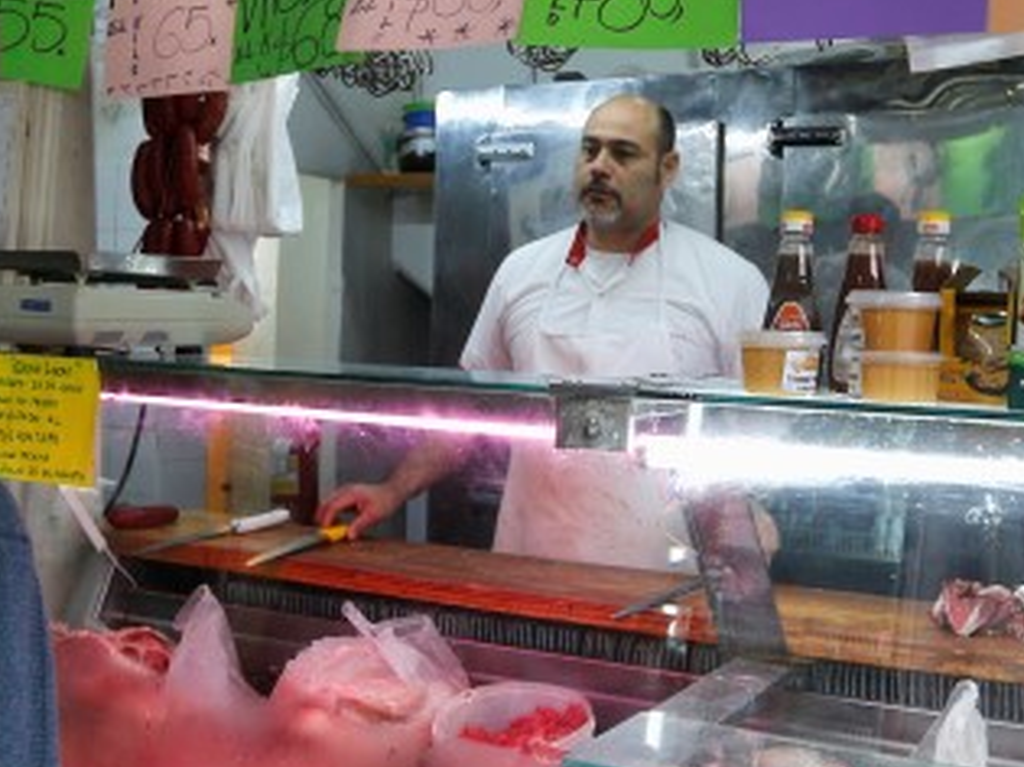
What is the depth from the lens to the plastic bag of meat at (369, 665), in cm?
228.8
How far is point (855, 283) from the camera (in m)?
2.36
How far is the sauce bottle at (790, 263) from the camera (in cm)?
254.7
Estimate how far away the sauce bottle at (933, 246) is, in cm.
216.2
